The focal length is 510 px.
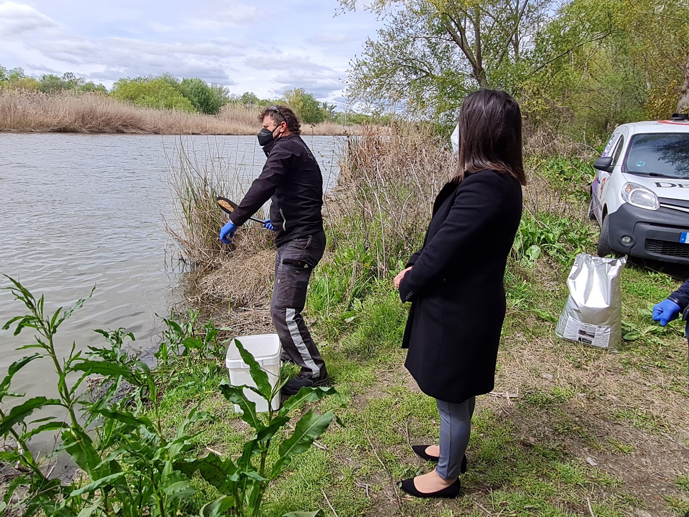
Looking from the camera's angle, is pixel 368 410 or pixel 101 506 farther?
pixel 368 410

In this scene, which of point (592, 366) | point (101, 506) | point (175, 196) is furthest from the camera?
point (175, 196)

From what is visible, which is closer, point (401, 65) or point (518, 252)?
point (518, 252)

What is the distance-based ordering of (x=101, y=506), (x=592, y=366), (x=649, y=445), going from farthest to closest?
(x=592, y=366) > (x=649, y=445) > (x=101, y=506)

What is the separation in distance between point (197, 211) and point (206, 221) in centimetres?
18

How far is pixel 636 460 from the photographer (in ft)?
9.03

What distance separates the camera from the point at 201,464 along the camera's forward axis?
1715mm

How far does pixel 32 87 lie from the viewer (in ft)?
171

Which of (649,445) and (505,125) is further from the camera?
(649,445)

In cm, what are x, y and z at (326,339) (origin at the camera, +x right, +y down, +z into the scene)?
(-16, 70, 440)

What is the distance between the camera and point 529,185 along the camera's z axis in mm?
7008

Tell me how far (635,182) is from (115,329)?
576 cm

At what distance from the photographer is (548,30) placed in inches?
557

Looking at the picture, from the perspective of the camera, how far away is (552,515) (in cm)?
233

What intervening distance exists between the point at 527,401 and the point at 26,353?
4398 millimetres

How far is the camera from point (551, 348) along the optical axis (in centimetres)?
401

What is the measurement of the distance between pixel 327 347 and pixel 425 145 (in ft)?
12.8

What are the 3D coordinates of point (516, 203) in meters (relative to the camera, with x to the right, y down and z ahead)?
(0.66, -0.21, 1.97)

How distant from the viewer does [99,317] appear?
5.44 m

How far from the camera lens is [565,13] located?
14.3 m

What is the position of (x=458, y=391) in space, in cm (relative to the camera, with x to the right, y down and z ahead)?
(45, 54, 206)

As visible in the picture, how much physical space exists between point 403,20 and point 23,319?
15.0 metres

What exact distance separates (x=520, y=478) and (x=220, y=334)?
3.11 m
